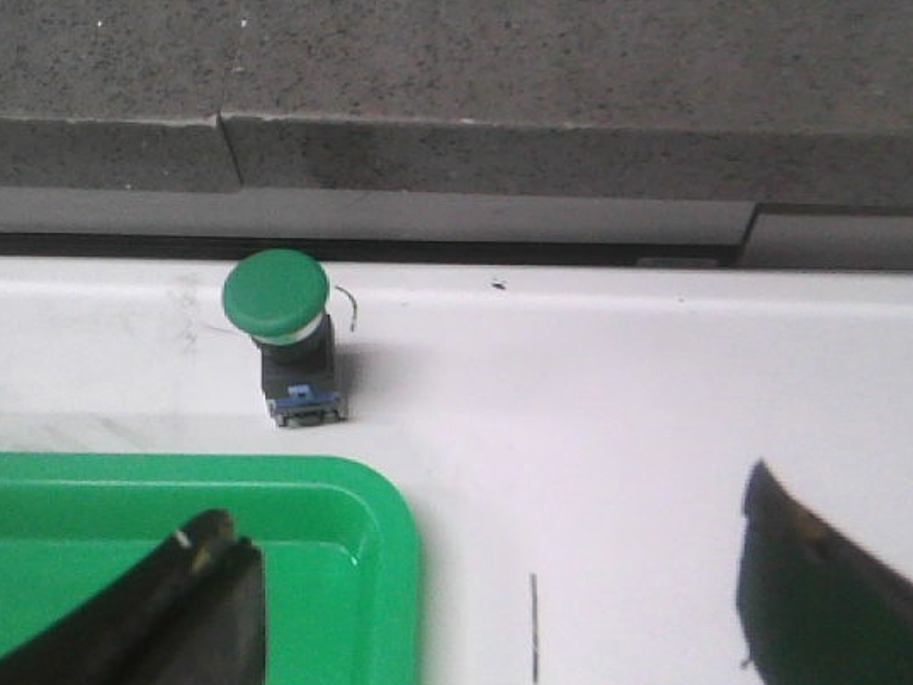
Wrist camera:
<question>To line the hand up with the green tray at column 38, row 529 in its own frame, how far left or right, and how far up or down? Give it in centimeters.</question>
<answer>16.8 cm to the left and 10.7 cm down</answer>
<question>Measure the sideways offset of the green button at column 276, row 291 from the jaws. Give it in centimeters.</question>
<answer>7.7 cm to the left</answer>
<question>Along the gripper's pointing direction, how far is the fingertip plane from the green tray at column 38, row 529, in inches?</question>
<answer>~6.7 in</answer>
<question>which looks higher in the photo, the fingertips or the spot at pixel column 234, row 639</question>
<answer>the fingertips</answer>
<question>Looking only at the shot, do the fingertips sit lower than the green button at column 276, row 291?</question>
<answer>yes</answer>
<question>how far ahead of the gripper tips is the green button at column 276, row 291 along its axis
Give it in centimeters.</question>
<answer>~18.8 cm</answer>
